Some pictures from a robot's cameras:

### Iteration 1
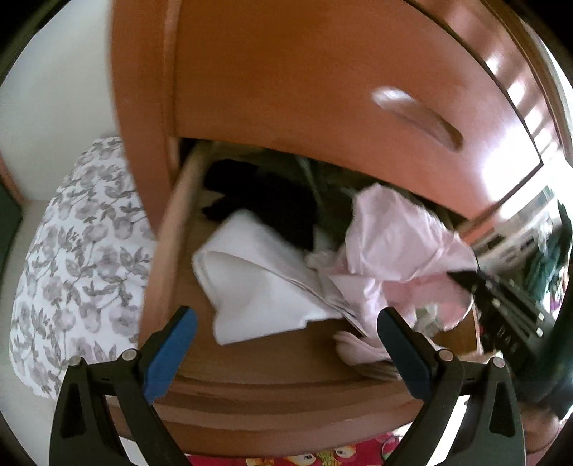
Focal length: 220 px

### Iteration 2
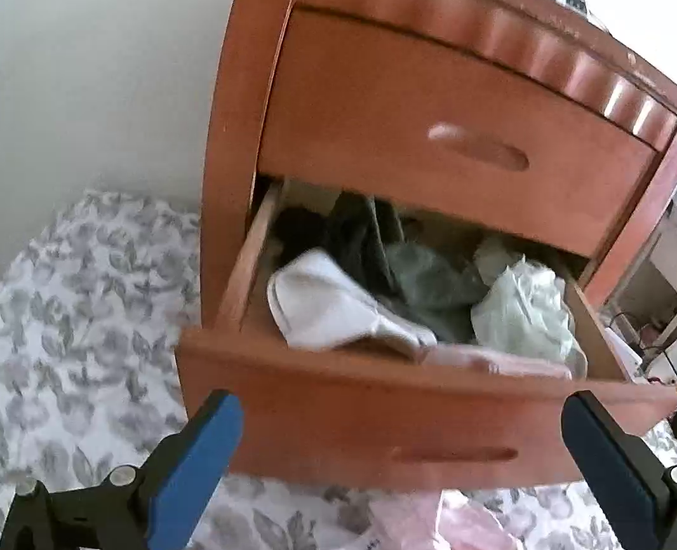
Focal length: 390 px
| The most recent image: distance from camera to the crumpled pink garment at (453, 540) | 12.1 in |
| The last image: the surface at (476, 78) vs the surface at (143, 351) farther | the surface at (143, 351) |

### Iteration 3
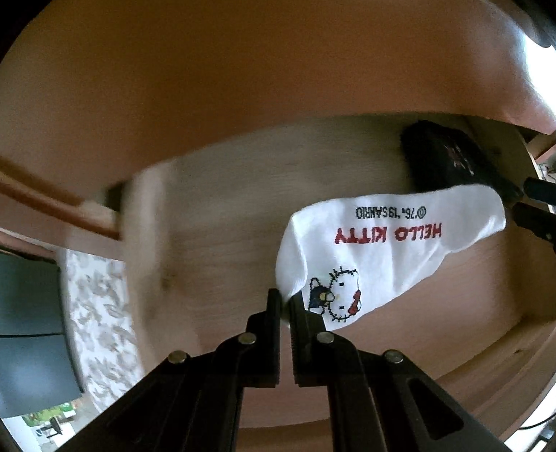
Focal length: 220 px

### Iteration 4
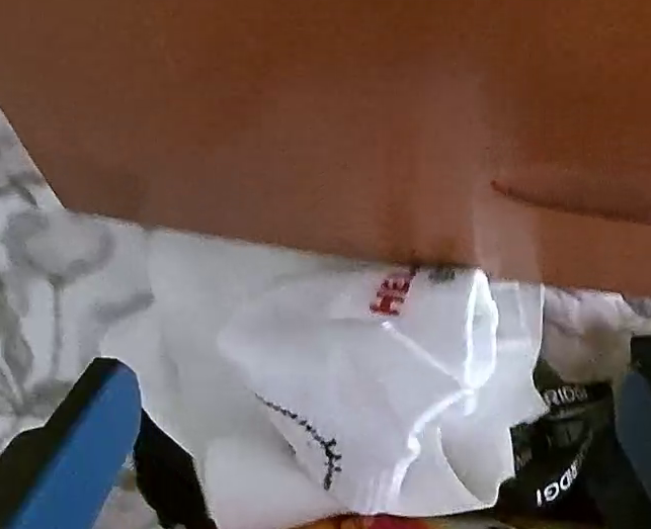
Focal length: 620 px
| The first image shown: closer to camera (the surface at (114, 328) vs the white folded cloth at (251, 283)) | the white folded cloth at (251, 283) |
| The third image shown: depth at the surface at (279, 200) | 6.4 in |
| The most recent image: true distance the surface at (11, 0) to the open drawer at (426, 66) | 3.5 in |
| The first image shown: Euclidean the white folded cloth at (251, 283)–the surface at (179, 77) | 6.3 in |
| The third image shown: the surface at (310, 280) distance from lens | 4.1 in |
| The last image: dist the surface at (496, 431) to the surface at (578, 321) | 4.5 in |
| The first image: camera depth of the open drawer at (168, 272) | 5.7 in |
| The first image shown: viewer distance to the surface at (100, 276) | 11.9 in |
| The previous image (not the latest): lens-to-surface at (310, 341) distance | 2.7 in |
